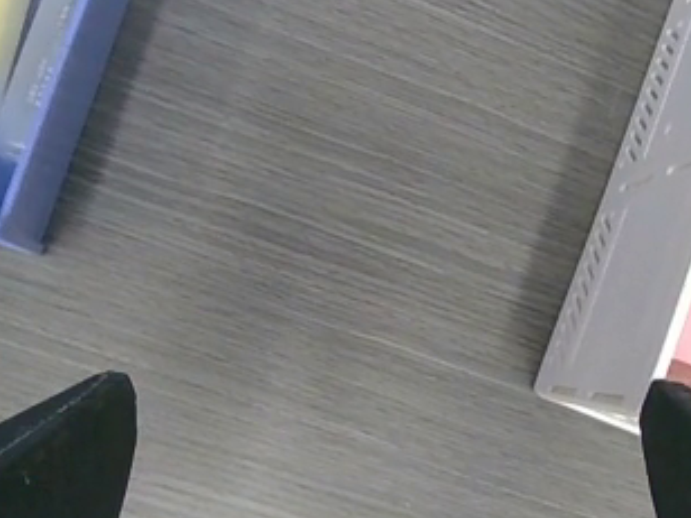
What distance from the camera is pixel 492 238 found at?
13.20 inches

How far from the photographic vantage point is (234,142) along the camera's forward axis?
326 mm

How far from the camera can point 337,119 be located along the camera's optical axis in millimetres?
332

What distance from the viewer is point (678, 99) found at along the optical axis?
306mm

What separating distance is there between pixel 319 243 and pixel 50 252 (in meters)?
0.10

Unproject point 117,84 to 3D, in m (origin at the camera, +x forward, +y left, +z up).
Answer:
(0.323, 0.081, 0.062)

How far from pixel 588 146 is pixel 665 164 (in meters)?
0.05

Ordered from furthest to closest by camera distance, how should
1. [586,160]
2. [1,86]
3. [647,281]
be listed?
[586,160] > [1,86] > [647,281]

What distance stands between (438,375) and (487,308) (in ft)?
0.10

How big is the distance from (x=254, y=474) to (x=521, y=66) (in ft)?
0.61

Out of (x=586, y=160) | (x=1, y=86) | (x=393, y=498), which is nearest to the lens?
(x=1, y=86)

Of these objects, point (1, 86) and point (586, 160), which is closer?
point (1, 86)

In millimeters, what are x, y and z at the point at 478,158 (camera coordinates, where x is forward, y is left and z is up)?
(338, -52, 39)

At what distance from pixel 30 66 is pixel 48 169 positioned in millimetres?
46

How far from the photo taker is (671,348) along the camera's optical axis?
0.24 m

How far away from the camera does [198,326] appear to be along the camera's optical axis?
0.32 metres

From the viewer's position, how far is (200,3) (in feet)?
1.08

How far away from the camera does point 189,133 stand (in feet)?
1.06

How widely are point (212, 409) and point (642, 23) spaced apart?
0.23m

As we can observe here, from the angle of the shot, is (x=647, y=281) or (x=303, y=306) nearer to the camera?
(x=647, y=281)

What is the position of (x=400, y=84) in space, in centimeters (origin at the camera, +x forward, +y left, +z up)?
(33.6, -2.1, 6.6)

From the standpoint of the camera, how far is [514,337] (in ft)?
1.09

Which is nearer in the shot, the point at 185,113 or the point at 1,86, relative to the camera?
the point at 1,86
